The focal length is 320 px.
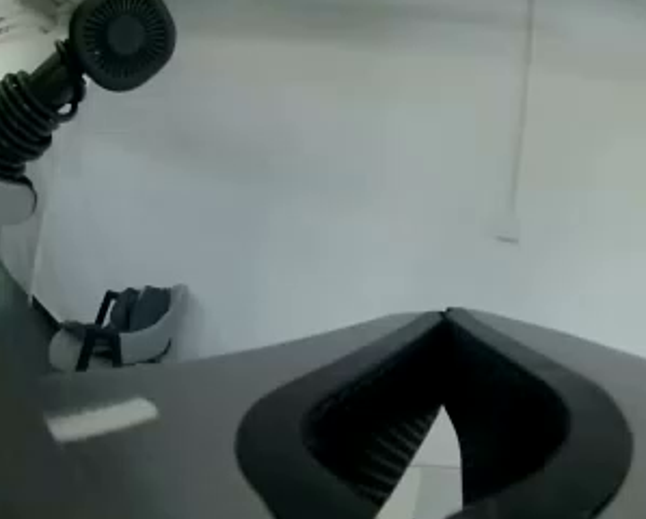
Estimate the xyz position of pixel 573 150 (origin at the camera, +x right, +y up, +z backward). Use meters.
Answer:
(0.943, 0.373, -0.940)

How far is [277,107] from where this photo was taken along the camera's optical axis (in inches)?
57.62

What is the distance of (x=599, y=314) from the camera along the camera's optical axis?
94.7 centimetres

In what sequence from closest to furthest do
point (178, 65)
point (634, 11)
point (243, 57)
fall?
point (634, 11) → point (243, 57) → point (178, 65)

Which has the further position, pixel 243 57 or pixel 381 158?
pixel 243 57

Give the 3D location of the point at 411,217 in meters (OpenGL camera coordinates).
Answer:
(0.331, 0.152, -1.219)

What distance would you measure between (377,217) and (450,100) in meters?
0.573

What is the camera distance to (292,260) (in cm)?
142.6

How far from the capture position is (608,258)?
918 millimetres

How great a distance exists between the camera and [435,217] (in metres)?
1.181

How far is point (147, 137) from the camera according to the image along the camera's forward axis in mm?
1816

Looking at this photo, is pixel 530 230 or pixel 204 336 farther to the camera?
pixel 204 336

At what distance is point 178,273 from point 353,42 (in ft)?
4.543

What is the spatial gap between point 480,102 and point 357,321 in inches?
39.73

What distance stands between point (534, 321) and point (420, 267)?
475mm

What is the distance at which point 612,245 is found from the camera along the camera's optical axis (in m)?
0.906

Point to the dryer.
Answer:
(124, 44)

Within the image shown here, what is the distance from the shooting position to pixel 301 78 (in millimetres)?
1417
